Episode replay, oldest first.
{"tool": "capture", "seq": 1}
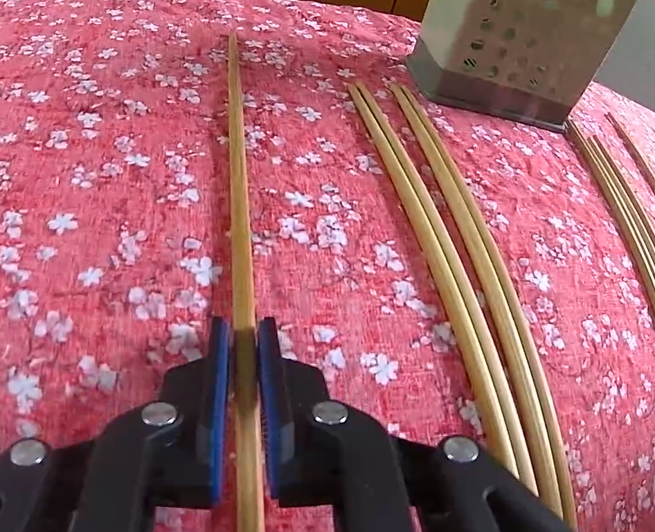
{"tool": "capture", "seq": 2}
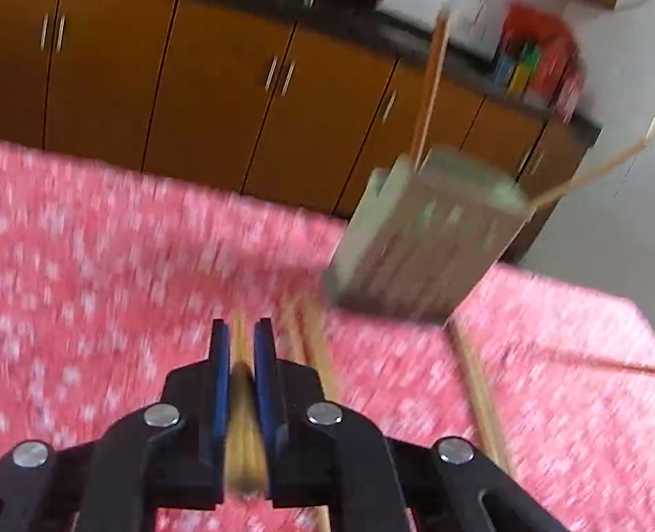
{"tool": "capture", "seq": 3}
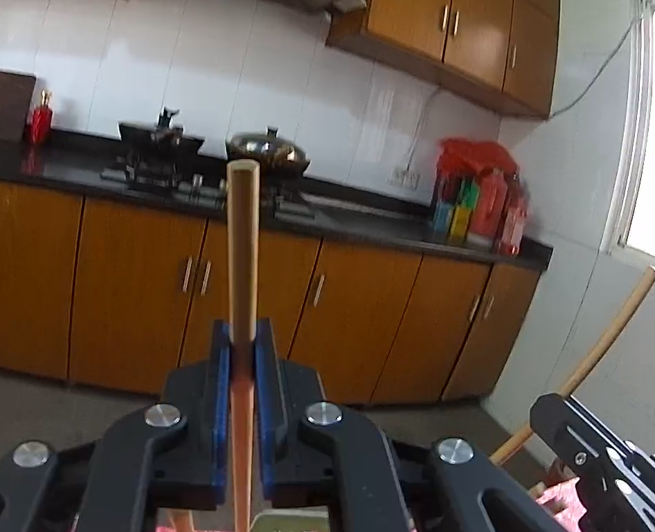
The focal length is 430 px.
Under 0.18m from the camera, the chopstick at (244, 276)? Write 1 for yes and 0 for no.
1
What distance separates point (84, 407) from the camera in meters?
1.200
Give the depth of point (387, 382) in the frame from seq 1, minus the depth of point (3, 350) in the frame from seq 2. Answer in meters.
-0.064
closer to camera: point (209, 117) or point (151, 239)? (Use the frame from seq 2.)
point (151, 239)
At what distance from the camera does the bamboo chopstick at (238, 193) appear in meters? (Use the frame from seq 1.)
0.156
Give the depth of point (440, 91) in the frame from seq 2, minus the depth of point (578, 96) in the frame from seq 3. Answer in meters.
-0.246
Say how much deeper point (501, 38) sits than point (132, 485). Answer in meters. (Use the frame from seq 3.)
1.554
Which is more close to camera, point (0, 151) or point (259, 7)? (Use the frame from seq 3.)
point (0, 151)
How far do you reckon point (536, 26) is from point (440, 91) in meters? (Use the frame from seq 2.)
0.854
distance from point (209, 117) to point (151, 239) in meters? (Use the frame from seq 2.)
1.102
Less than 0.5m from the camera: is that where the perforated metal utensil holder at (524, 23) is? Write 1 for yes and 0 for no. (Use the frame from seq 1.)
1
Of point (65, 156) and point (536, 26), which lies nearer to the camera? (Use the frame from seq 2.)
point (65, 156)
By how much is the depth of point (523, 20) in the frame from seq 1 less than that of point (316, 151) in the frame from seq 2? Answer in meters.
1.281
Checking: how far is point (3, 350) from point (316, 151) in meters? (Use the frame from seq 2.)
1.372
